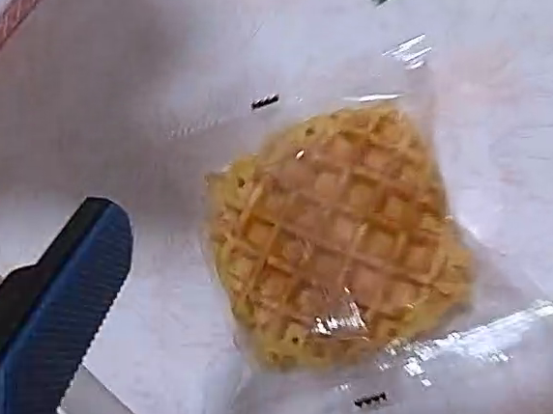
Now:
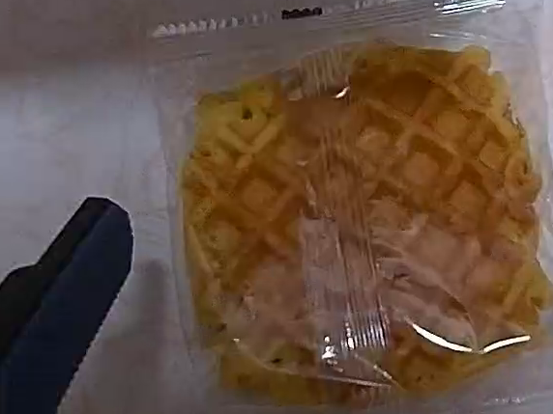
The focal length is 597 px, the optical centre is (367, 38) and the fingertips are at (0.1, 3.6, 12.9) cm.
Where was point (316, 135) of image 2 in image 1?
[287, 187]
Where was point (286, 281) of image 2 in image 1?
[287, 286]
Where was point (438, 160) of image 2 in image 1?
[370, 186]
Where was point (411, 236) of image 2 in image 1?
[360, 240]
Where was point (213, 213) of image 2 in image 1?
[232, 252]
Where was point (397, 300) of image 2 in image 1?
[358, 283]
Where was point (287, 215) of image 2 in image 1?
[279, 243]
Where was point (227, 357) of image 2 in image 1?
[261, 344]
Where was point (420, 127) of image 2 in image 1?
[354, 167]
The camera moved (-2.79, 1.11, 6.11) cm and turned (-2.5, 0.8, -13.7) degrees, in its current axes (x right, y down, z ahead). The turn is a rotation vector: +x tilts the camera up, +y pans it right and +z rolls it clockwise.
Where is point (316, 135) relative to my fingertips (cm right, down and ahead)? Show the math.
Same point in image 1: (287, 187)
Lens distortion: small
Corrected for the turn = (287, 187) rotated by (2.5, -0.8, 13.7) degrees = (250, 136)
Disparity in x = 250 - 316 = -66 px
Pixels from centre = 250 - 367 = -117 px
Depth = (focal length · move right - pixels from centre · move ahead) / disparity = (597 · (-2.79) - (-117) · 6.11) / (-66) = (-1665.63 - (-714.87)) / (-66) = -950.76 / (-66) = 14.4 cm
Right of the camera = (x - centre x) · depth / focal length = (316 - 367) · 14.4 / 597 = -1.2 cm
Down from the camera = (y - centre y) · depth / focal length = (135 - 38) · 14.4 / 597 = 2.3 cm
From the fingertips = (right, down, depth) - fingertips = (-1.2, 2.3, 14.4) - (0.1, 3.6, 12.9) = (-1.3, -1.3, 1.5) cm
Is that point where the fingertips would close? no
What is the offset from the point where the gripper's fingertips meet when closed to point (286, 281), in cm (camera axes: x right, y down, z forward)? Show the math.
Same point in image 1: (287, 286)
Lens distortion: too large to triangulate
Estimated depth ≈ 12.2 cm
Right of the camera ≈ -1.8 cm
Down from the camera ≈ 5.3 cm
From the fingertips = (right, down, depth) - fingertips = (-1.8, 5.3, 12.2) - (0.1, 3.6, 12.9) = (-1.9, 1.7, -0.7) cm
Is that point where the fingertips would close? maybe
